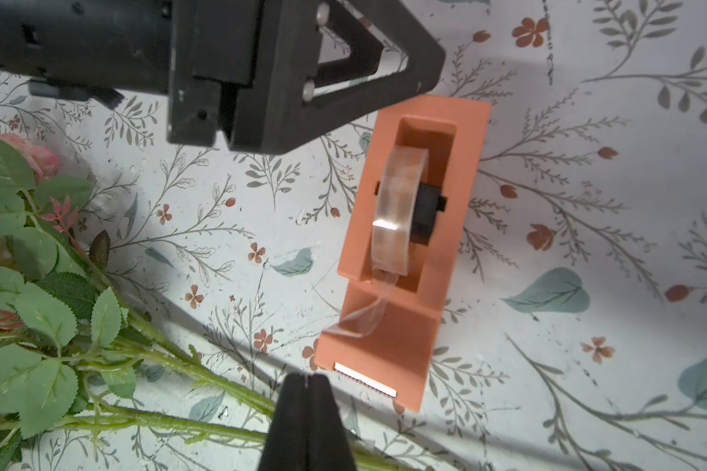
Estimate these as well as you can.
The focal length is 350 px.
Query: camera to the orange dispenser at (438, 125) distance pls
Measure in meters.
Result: Approximately 0.144 meters
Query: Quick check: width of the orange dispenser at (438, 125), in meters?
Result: Approximately 0.042 meters
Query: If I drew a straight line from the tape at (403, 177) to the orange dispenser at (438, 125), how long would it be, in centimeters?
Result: Approximately 3.1 centimeters
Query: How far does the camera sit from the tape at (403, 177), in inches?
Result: Approximately 5.1 inches
